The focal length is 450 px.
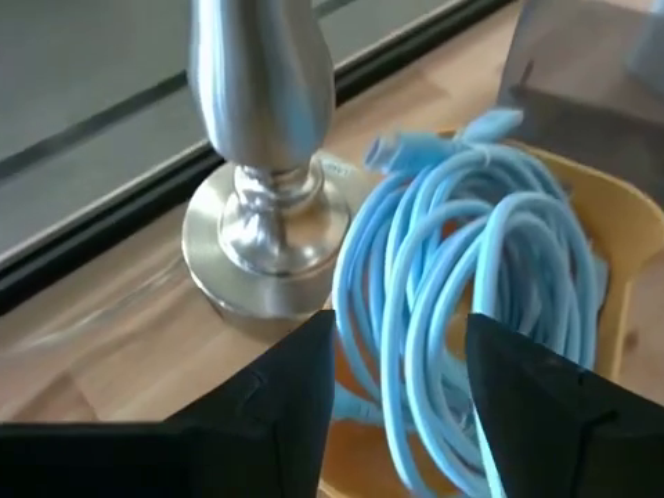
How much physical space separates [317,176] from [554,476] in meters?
0.196

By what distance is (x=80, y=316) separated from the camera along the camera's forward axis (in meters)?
0.281

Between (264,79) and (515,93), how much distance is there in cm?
29.9

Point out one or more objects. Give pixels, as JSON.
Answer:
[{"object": "blue coil", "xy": [469, 277]}]

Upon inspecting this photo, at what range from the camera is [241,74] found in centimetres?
16.1

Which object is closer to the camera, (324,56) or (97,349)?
(324,56)

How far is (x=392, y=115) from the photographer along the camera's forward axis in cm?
37.2

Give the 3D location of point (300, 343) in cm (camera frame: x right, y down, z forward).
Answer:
(-0.6, 1.8, 8.6)

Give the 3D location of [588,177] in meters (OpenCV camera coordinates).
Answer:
(0.145, -0.040, 0.243)

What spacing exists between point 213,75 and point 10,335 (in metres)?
0.216

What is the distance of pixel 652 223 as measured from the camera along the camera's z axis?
228mm

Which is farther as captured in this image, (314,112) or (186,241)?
(186,241)

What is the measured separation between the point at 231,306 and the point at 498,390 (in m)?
0.193

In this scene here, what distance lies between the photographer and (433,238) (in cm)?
19.3

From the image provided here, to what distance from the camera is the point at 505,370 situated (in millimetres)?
80

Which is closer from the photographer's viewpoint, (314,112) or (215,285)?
(314,112)

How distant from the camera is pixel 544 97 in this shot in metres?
0.382

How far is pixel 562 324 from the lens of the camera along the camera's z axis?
21.7 centimetres
